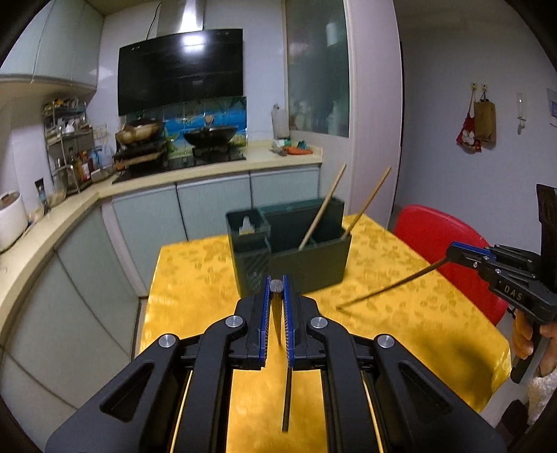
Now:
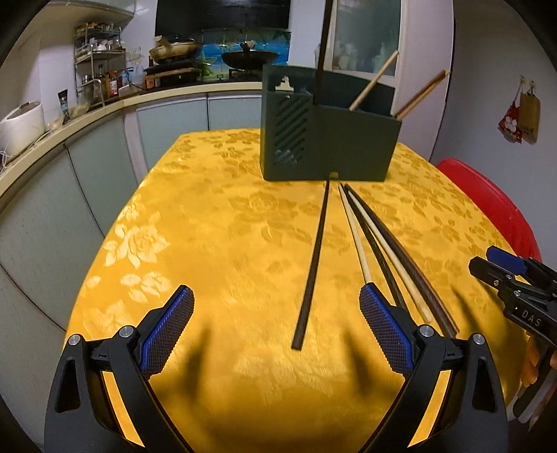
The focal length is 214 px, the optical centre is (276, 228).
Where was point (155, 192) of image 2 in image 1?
[161, 328]
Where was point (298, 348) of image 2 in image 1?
[286, 430]
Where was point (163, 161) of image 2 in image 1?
[156, 287]
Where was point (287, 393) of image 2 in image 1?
[284, 452]
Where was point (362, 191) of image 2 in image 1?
[322, 302]
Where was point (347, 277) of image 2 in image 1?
[311, 385]
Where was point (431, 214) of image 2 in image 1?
[382, 305]
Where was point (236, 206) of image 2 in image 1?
hidden
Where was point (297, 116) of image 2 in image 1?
[260, 266]
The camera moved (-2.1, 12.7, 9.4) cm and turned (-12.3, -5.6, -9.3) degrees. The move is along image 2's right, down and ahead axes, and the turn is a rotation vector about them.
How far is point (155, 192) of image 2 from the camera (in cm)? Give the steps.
In image 1: (161, 328)
Lens distortion: too large to triangulate
Depth by eye: about 26.9 cm
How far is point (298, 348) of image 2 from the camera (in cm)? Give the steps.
In image 1: (286, 430)
Lens distortion: too large to triangulate
Depth by eye: about 13.2 cm
